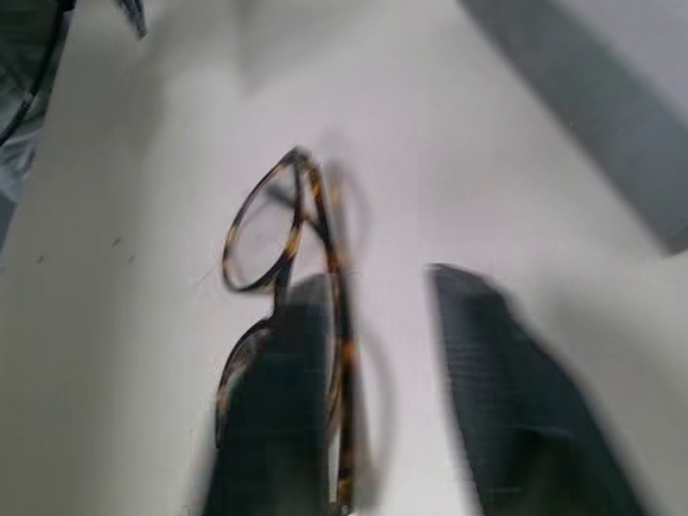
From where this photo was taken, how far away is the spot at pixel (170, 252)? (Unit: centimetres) Around 19.0 centimetres
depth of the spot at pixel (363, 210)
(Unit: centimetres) Around 17.8 centimetres
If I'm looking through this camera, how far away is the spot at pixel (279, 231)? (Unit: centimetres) Around 18.2 centimetres
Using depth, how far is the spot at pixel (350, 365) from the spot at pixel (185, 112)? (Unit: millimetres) Around 158 millimetres
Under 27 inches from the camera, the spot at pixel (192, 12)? Yes
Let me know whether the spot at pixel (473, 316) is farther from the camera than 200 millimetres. No
